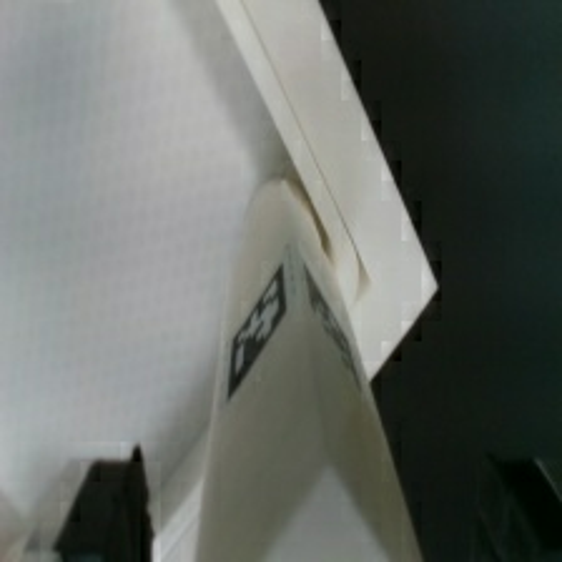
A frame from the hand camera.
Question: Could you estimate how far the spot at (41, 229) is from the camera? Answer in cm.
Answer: 17.7 cm

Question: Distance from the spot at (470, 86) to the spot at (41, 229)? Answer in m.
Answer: 0.195 m

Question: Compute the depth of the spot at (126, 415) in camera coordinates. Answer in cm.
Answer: 19.7 cm

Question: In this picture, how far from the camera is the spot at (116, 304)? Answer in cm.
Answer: 18.6 cm

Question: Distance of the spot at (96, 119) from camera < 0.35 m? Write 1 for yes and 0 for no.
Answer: 1

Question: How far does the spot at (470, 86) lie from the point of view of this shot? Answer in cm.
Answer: 17.8 cm

